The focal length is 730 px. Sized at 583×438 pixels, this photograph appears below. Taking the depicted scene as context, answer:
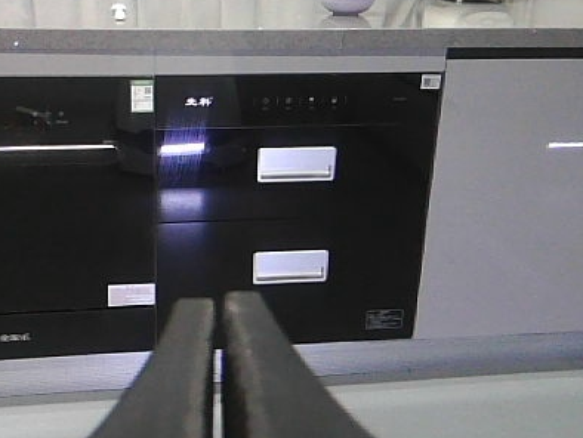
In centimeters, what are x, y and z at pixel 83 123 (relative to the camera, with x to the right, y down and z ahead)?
(-39.9, -18.2, 137.5)

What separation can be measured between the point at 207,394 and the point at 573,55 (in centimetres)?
159.8

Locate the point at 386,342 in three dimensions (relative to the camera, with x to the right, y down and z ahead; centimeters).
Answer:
(21.3, 27.9, 174.0)

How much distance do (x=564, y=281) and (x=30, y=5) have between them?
1.360 m

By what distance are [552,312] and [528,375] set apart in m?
0.159

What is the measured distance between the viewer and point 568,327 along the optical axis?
1834 mm

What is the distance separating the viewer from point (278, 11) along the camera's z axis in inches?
64.40

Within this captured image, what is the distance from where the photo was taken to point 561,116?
1593 millimetres

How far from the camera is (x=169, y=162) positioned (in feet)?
4.746

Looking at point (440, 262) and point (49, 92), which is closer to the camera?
point (49, 92)

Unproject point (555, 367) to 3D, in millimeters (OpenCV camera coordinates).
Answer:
(622, 350, 1878)

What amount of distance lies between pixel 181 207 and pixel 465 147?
1.981ft

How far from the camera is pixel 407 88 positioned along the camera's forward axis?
149.9cm

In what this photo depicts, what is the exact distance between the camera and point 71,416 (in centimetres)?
159.6

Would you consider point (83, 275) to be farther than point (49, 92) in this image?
Yes

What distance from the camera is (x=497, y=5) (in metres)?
1.876

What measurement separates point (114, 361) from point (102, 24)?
2.388 feet

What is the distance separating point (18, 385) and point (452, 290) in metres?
0.981

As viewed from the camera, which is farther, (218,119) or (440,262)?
(440,262)

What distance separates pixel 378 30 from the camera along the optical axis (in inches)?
56.09

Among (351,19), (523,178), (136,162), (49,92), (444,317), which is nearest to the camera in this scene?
(49,92)

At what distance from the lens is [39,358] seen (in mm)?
1551

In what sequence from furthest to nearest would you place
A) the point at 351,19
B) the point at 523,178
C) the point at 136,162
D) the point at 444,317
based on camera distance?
the point at 444,317 → the point at 523,178 → the point at 351,19 → the point at 136,162
